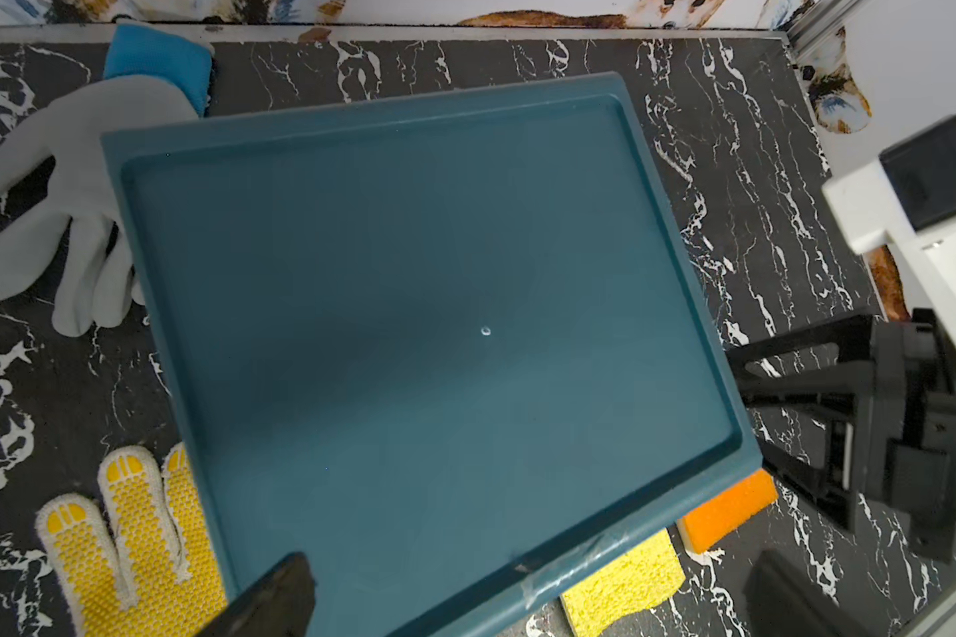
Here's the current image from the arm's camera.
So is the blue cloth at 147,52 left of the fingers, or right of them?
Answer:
left
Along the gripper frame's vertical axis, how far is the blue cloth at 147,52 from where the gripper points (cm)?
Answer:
10.8 cm up
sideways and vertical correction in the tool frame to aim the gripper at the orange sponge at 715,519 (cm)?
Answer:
17.2 cm to the right and 25.8 cm down
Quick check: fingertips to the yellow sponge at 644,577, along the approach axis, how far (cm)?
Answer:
18.7 cm
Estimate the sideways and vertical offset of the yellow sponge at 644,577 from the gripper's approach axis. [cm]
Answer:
9.4 cm to the right and 26.7 cm down
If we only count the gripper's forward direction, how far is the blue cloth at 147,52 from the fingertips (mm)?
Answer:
316 mm
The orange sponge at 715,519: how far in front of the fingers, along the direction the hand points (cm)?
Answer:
23.6 cm
